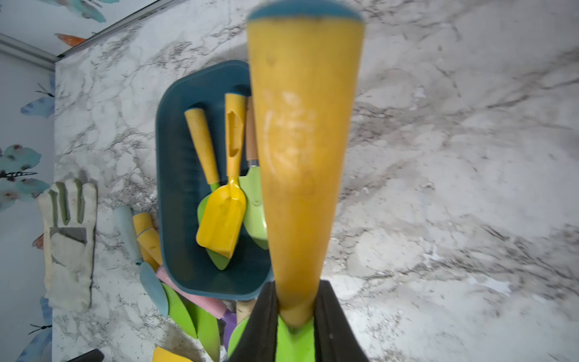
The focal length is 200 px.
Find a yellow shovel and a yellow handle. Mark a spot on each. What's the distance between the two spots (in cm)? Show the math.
Yellow shovel: pixel (218, 233), depth ≈ 27.8 cm
Yellow handle: pixel (194, 115), depth ≈ 28.1 cm
Offset in the image plane ≈ 15.5 cm
Depth offset = 28.1 - 27.8 = 0.3 cm
Straight-line distance = √(offset in the image plane² + depth offset²) = √(15.5² + 0.3²) = 15.5 cm
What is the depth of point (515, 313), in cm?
18.6
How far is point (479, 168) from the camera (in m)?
0.20
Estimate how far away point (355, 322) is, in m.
0.23
